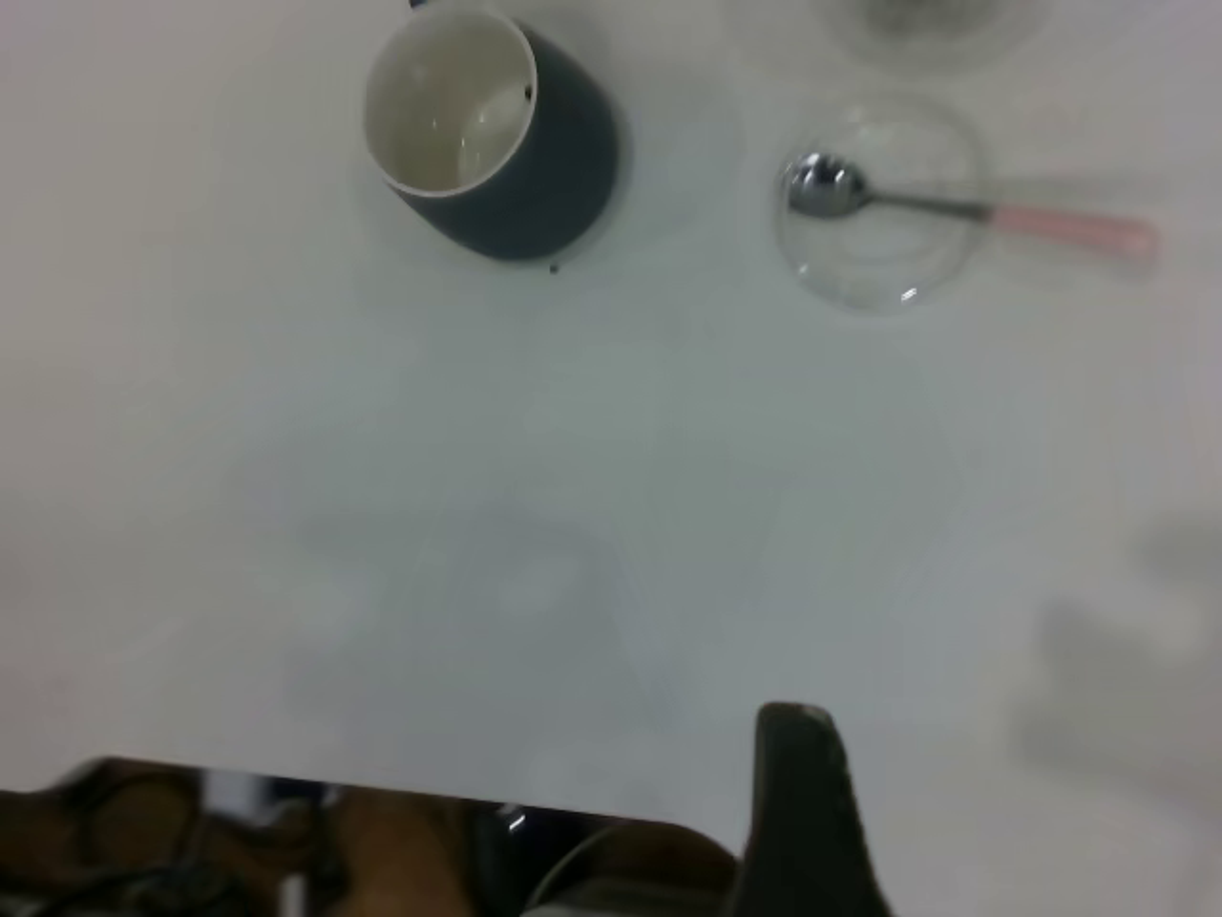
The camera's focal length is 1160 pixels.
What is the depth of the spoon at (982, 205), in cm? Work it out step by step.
True size ≈ 14.0 cm
Opposite edges: (790, 181), (1153, 228)
Size in pixels = √((1153 − 790)² + (228 − 181)²) = 366 px
Distance = focal length × true size ÷ size in pixels = 1160 × 14.0 ÷ 366 = 44.4 cm
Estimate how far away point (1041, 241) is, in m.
0.453
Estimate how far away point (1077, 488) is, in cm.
43.9
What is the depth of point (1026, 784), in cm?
43.7
